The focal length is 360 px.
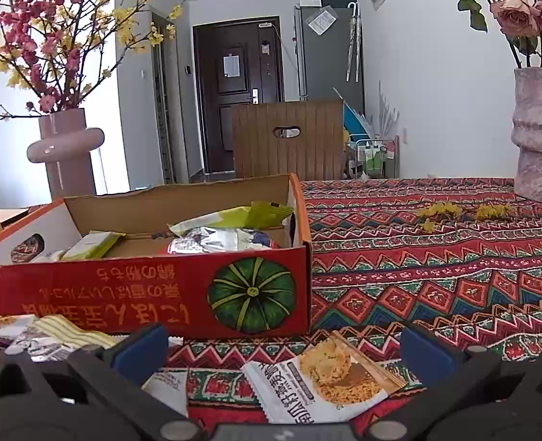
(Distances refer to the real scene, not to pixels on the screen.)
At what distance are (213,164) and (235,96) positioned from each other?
1.000 m

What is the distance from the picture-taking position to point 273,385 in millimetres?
176

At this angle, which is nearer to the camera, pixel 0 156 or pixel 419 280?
pixel 419 280

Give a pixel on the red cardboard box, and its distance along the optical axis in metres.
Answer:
(131,294), 0.229 metres

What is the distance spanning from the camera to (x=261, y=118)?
1.222 meters

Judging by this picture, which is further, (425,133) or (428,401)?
(425,133)

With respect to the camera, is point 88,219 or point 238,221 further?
point 88,219

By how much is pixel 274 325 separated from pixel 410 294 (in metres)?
0.122

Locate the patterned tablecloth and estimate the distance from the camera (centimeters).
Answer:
(452, 280), 29.2 centimeters

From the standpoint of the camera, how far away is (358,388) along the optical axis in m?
0.180

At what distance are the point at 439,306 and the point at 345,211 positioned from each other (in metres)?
0.264

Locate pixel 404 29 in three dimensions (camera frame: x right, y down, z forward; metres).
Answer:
(0.691, -1.028, 1.600)

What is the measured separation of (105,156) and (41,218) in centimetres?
264.4

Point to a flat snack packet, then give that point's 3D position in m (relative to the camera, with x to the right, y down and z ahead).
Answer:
(323,380), at (0.028, 0.088, 0.180)

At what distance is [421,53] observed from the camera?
4.708 feet

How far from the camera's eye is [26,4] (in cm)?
36.8

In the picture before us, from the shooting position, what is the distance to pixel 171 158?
12.056 ft

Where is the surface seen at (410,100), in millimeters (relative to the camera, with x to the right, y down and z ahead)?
(717, -631, 1682)

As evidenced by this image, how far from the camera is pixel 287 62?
4357 mm

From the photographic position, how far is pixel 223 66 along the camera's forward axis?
14.811ft
